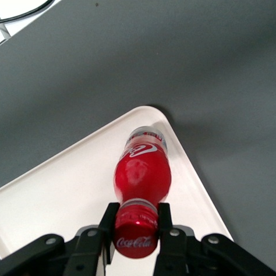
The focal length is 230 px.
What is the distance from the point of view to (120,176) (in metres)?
0.178

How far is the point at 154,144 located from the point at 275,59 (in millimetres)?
196

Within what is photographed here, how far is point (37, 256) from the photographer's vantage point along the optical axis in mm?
95

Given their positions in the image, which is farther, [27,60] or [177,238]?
[27,60]

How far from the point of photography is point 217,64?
28.6cm

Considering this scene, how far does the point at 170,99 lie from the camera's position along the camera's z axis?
30.5cm

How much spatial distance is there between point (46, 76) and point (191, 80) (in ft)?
0.685

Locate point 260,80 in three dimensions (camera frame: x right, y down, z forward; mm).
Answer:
(158, -75, 279)

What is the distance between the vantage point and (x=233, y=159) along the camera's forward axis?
0.301 metres

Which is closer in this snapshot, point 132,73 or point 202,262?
point 202,262

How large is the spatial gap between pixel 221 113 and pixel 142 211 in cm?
21.1

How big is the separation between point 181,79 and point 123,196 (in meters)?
0.195

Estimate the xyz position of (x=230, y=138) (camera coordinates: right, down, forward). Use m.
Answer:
(0.125, 0.000, 0.298)

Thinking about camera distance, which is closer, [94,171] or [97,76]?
[97,76]

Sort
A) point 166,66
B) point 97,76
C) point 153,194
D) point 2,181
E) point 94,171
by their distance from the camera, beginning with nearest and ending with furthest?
point 153,194 < point 166,66 < point 97,76 < point 94,171 < point 2,181

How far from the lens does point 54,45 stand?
32.5 centimetres

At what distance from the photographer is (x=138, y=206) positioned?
0.135 metres

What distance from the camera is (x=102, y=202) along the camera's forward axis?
350 millimetres

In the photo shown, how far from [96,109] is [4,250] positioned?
0.979 feet

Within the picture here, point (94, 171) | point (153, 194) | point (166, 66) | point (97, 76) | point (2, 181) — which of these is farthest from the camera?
point (2, 181)

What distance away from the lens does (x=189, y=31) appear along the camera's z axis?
28.7 cm

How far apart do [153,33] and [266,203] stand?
10.99 inches

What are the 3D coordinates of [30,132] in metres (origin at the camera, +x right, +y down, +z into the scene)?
(-0.165, -0.009, 0.354)
